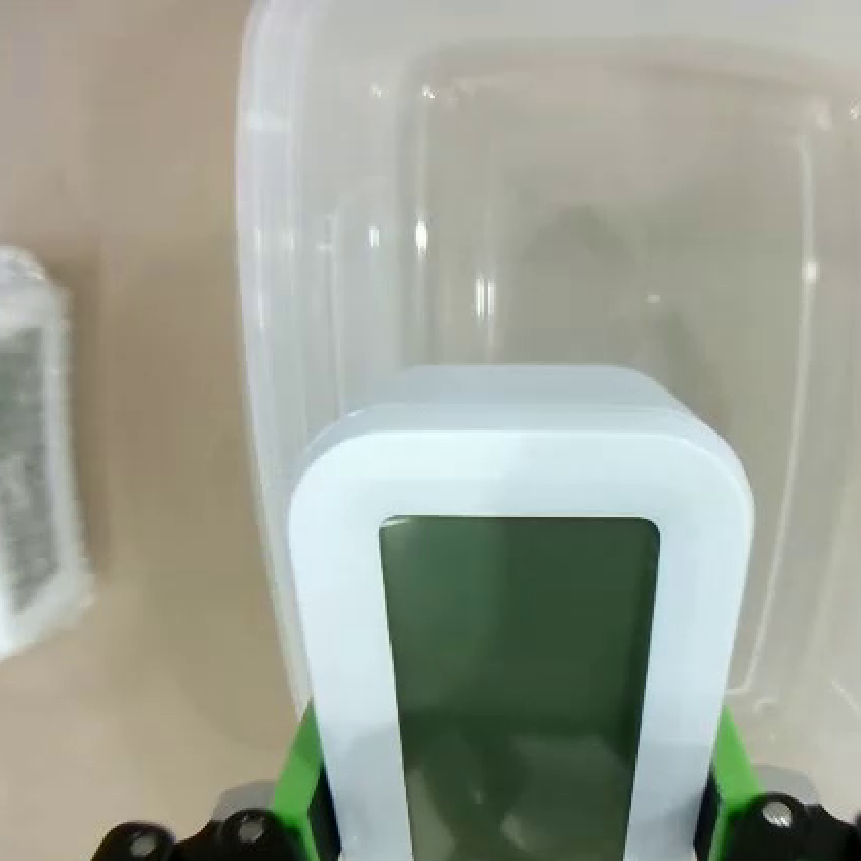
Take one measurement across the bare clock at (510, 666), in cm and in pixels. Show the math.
Actual span ≈ 6.0 cm
Edges: (308, 666), (726, 666)
Span in pixels = 726 - 308 = 418 px
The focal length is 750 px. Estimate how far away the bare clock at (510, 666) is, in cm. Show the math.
Depth = focal length · actual span / span in pixels = 750 · 6.0 / 418 = 10.8 cm
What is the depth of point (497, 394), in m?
0.107
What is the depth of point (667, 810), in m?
0.112
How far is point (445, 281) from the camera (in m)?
0.257
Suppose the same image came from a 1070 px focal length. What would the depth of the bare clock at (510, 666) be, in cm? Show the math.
Depth = focal length · actual span / span in pixels = 1070 · 6.0 / 418 = 15.4 cm
